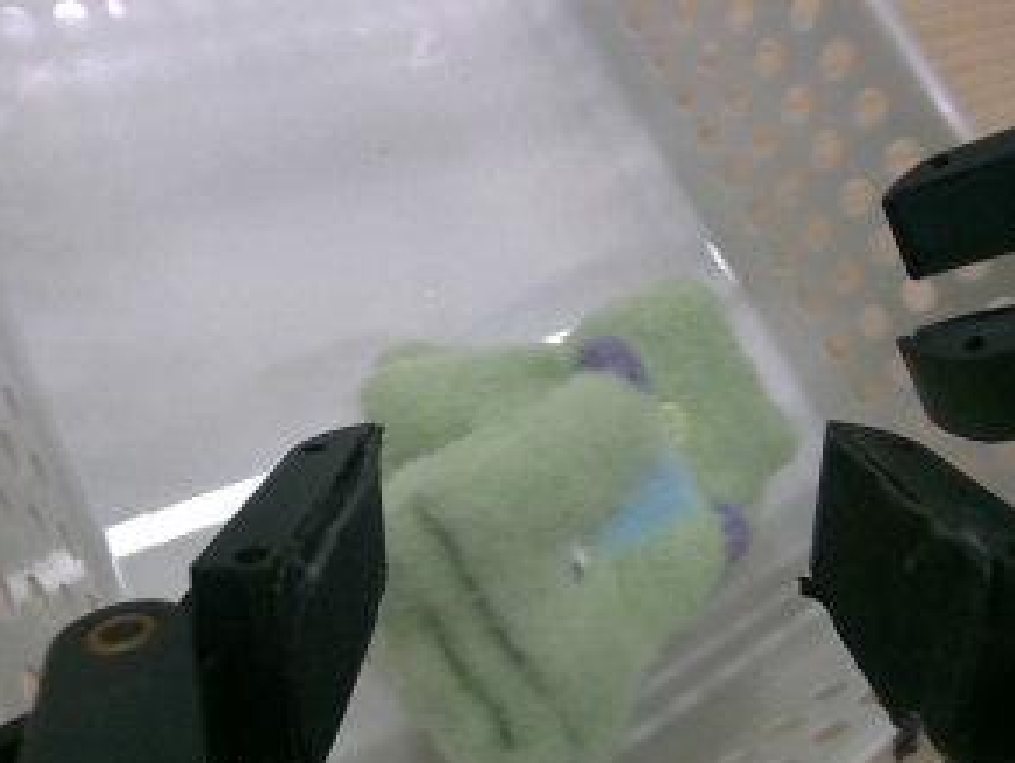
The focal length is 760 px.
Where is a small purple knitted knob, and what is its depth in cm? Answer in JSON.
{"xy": [607, 358], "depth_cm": 16.1}
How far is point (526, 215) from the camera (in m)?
0.229
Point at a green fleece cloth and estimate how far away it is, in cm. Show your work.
Location: (586, 453)
Endpoints: (540, 345), (628, 713)
Size in pixels = √((628 − 540)² + (713 − 345)²) = 378 px
True size ≈ 7.7 cm
Depth = focal length × true size / size in pixels = 760 × 7.7 / 378 = 15.5 cm
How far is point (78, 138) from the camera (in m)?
0.194
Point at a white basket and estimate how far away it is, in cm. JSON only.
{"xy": [159, 201], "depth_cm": 19.5}
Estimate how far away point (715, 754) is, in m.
0.191
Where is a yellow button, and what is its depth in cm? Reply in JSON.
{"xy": [673, 414], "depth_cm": 17.6}
